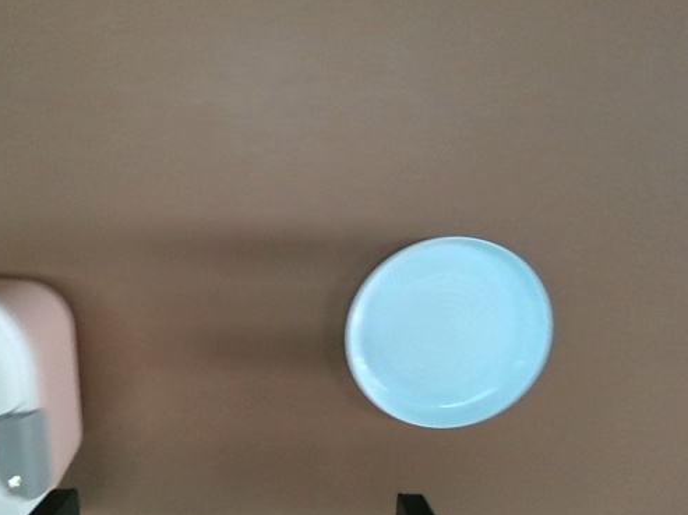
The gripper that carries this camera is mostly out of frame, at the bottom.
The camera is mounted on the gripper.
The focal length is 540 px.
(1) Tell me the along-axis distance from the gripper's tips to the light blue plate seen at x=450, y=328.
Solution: ~13.6 in
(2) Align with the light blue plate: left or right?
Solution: Right
